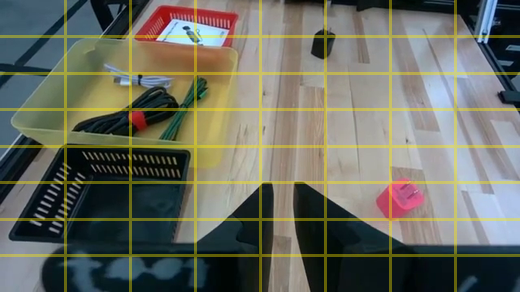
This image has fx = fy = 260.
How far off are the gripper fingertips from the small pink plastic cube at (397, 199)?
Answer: Roughly 24.1 centimeters.
